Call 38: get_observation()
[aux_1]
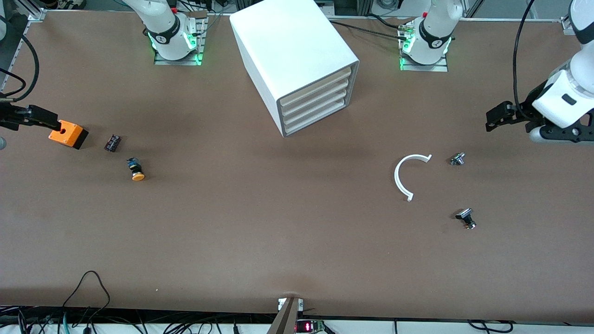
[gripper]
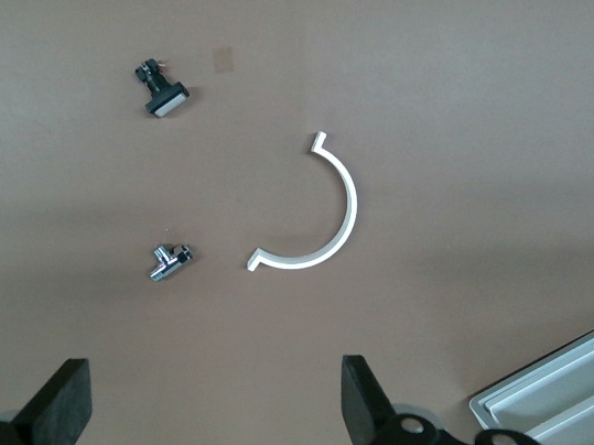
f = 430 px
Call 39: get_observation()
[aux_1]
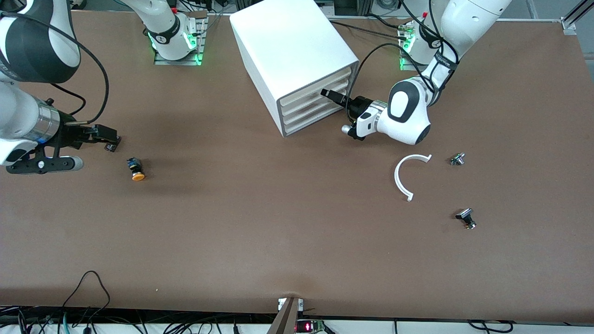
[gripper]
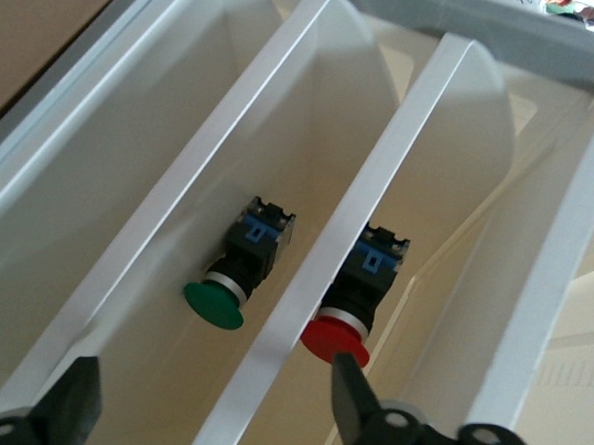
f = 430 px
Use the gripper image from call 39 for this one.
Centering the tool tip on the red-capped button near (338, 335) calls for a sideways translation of 5.9 centimeters right.
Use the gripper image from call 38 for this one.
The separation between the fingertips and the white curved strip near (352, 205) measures 39.9 centimeters.
